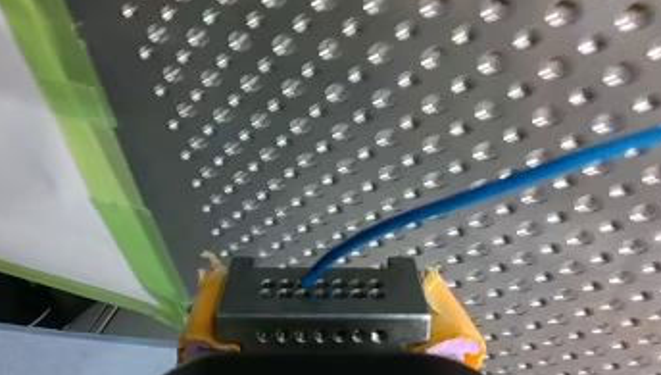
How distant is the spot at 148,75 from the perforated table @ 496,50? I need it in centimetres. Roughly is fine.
Approximately 16 centimetres

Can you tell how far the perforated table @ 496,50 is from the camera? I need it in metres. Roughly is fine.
Approximately 0.20 metres

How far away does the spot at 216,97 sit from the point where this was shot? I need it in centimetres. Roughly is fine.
Approximately 26 centimetres

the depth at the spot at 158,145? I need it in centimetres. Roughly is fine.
Approximately 30 centimetres

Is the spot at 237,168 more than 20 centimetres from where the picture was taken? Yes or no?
Yes

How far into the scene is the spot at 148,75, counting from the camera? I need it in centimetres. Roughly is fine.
Approximately 27 centimetres

